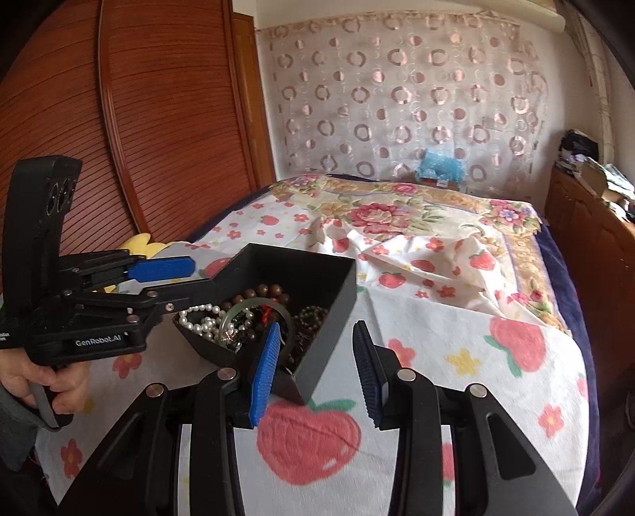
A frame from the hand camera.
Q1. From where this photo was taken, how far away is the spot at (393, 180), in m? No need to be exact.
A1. 1.86 meters

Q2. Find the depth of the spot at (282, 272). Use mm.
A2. 262 millimeters

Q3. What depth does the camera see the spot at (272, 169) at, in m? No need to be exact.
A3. 2.21 meters

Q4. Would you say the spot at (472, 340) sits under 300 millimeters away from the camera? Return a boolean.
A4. true

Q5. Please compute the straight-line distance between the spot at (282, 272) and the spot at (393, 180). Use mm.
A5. 1883 millimeters

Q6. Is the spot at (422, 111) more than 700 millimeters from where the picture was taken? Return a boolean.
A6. true

